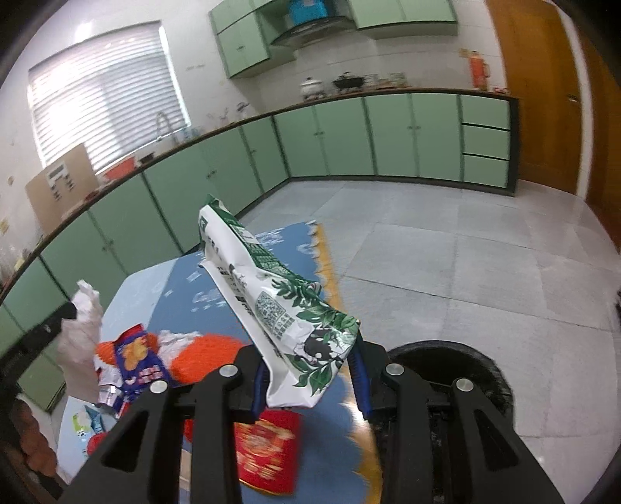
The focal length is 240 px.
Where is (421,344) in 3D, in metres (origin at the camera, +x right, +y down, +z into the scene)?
(0.229, 0.165, 0.438)

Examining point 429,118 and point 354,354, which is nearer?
point 354,354

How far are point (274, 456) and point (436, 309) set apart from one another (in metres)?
0.867

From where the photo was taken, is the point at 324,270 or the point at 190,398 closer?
the point at 190,398

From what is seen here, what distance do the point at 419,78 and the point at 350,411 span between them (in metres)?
2.452

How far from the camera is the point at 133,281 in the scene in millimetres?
510

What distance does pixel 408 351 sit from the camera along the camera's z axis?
436 mm

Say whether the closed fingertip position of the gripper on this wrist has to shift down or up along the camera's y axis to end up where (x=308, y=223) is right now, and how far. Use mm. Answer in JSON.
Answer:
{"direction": "up", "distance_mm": 122}

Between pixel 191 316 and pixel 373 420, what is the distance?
36.6cm

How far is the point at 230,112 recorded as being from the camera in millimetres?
2132

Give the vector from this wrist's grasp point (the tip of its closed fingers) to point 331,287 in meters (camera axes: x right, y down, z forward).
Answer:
(0.029, -0.002, 0.226)

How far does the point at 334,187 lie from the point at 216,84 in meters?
1.778

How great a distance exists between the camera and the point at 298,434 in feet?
0.536

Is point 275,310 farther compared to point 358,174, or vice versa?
point 358,174

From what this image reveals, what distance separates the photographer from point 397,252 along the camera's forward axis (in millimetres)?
1157

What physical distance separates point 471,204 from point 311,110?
151.4cm

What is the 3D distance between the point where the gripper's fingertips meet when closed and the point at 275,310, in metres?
0.049

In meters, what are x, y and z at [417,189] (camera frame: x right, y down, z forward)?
(0.831, -0.593, 1.674)

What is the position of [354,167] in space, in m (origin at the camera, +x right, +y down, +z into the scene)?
(0.382, -0.863, 1.968)

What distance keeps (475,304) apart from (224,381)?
1.009 metres

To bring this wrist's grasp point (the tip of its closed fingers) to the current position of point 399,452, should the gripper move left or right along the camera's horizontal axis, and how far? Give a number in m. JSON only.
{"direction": "right", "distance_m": 0.020}

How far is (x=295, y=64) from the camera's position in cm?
195.3

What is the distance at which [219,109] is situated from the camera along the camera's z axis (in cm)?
202.3

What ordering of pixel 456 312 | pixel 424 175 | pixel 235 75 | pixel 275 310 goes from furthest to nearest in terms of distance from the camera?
1. pixel 235 75
2. pixel 424 175
3. pixel 456 312
4. pixel 275 310

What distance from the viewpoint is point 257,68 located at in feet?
6.239

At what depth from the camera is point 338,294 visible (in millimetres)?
341

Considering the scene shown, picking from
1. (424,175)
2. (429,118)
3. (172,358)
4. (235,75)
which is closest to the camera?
(172,358)
